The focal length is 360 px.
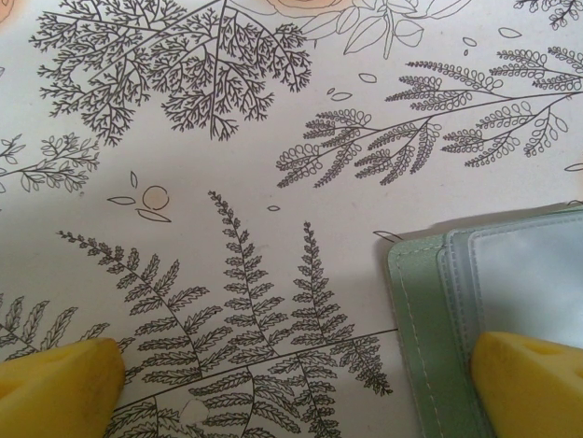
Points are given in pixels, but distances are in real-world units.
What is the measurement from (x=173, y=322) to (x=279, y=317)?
28 millimetres

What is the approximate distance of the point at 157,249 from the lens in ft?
0.33

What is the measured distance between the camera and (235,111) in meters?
0.11

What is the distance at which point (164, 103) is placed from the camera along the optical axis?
108mm

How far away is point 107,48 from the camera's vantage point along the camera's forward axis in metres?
0.11

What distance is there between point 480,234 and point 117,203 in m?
0.10

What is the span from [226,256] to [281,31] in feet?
0.23

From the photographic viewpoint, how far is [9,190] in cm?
10.3

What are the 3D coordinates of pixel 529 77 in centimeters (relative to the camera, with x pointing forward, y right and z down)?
(11.0, 7.3, -4.3)

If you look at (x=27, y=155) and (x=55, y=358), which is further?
(x=27, y=155)

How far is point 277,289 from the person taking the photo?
0.324 ft

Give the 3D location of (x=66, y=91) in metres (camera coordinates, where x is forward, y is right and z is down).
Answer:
(0.109, -0.068, -0.039)

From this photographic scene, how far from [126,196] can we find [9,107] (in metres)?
0.05

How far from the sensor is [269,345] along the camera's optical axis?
0.315ft

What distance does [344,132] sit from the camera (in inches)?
4.20

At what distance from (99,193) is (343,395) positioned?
8.7cm

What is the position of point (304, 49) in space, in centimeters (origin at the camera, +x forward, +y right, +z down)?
(11.1, 0.4, -5.2)

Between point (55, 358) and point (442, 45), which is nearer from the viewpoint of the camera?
point (55, 358)

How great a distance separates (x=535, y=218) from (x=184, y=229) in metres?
0.10

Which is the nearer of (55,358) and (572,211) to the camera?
(55,358)

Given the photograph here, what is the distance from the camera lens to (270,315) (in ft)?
0.32
